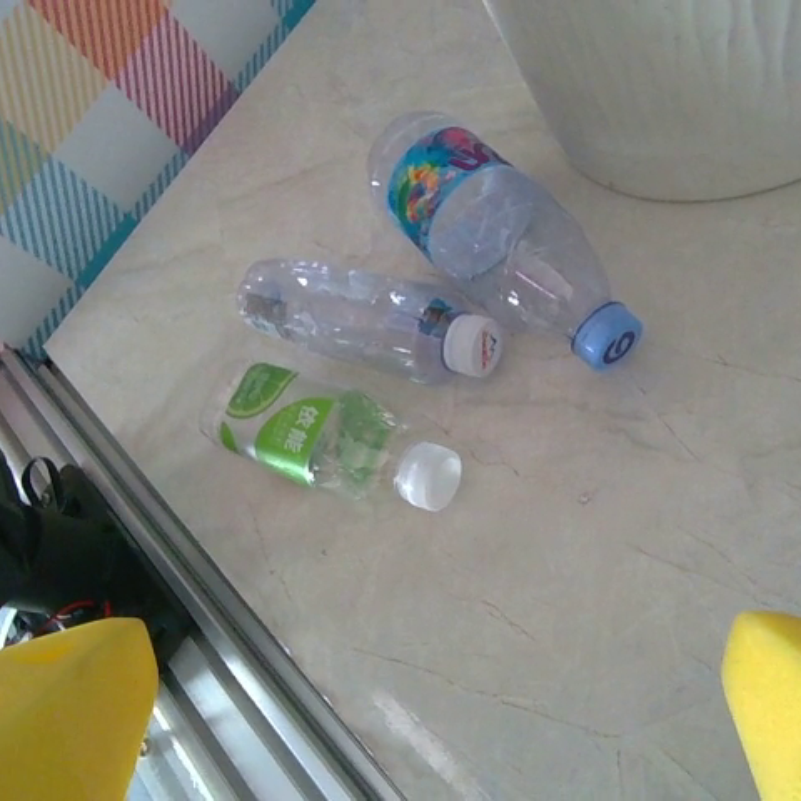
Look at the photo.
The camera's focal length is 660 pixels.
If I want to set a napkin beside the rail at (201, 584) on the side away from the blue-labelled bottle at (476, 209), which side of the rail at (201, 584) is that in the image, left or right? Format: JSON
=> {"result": "left"}
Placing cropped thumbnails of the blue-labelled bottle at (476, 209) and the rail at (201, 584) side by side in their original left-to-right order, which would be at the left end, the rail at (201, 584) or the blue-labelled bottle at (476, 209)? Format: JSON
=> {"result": "the rail"}
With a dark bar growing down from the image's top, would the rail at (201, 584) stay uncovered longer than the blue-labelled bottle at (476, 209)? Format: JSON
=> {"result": "yes"}
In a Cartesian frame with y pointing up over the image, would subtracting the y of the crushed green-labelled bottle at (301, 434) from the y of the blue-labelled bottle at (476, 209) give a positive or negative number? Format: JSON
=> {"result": "positive"}
